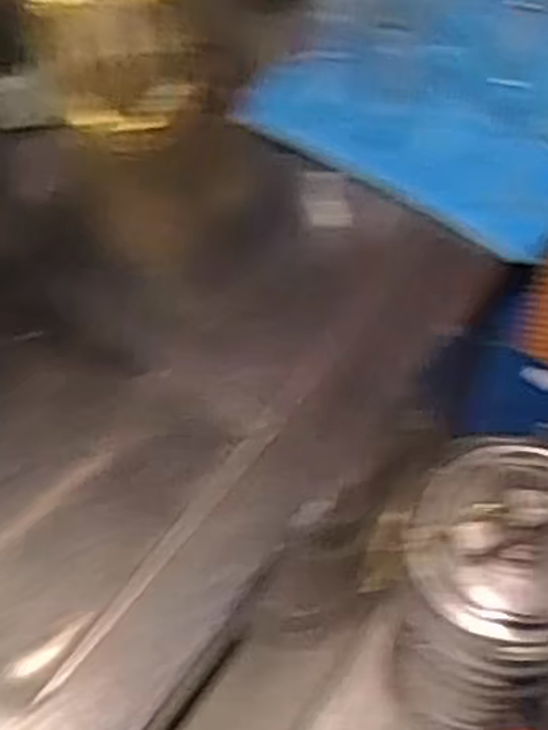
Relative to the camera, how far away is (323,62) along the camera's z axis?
0.947 m

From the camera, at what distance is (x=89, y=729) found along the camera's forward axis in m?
0.666

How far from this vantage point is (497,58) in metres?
0.934

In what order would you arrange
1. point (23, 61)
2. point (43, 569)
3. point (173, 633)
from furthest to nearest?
point (23, 61), point (43, 569), point (173, 633)

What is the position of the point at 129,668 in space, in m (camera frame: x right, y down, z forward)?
(-0.107, 0.226, 0.698)

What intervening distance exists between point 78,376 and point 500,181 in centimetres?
43.1

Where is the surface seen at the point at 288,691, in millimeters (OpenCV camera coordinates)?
(21, 481, 1357)

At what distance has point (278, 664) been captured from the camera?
53.69 inches

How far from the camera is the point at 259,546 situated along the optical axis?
2.397 ft

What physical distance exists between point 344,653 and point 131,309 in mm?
740

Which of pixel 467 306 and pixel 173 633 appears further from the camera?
pixel 467 306

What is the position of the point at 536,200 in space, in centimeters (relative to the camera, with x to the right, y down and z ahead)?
(24.9, -15.3, 91.1)

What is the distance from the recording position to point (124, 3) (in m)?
0.900

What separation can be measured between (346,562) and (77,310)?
0.467 metres

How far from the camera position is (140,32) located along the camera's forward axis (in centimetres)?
93.5

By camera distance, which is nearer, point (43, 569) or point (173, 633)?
point (173, 633)

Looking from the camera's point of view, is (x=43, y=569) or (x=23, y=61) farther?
(x=23, y=61)

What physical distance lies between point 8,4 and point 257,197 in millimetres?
415

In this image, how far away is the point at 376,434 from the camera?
1011mm

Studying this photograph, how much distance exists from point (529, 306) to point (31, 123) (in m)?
0.513

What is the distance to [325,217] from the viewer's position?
94.8 cm

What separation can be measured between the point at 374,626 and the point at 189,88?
2.661 feet

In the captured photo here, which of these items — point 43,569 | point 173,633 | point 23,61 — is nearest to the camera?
point 173,633
